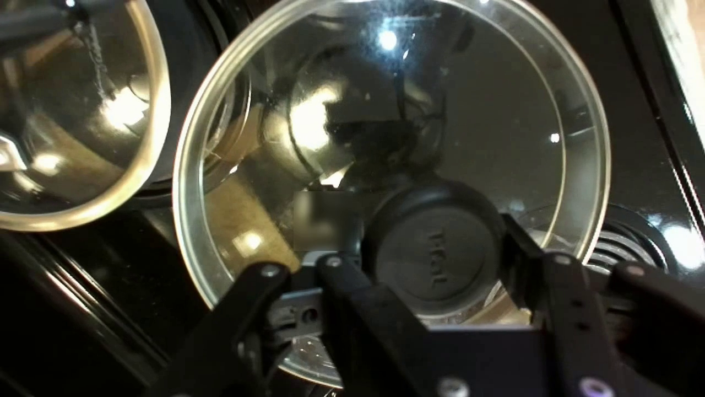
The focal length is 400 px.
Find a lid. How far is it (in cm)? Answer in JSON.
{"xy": [424, 112], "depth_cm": 21.4}
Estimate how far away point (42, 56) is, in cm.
28.7
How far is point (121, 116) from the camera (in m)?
0.30
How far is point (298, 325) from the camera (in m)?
0.12
